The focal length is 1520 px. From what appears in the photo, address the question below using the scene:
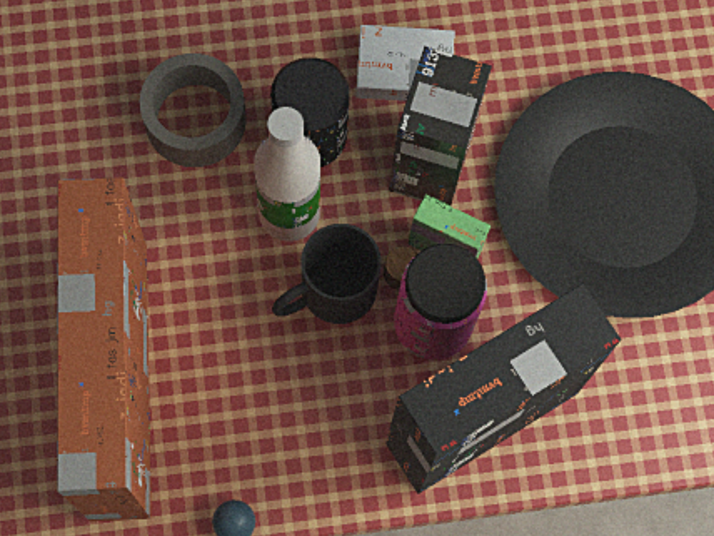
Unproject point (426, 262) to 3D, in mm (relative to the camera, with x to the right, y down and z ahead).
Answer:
(61, -4, 1335)

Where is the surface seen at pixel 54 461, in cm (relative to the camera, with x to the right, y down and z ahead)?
(-28.4, 18.1, 141.9)

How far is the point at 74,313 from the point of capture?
1.26 m

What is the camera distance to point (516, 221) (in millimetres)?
1486

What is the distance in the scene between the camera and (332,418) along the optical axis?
56.65 inches

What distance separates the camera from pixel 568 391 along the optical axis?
1.37 metres

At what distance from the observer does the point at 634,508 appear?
215.1 cm

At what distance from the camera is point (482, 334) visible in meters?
1.47

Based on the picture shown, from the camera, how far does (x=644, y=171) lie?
1516 mm

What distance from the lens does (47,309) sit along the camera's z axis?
146.1 centimetres

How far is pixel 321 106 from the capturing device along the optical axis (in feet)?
4.63

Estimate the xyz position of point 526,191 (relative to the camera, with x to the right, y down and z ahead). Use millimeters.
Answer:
(167, -76, 1499)

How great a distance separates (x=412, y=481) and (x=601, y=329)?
263 millimetres
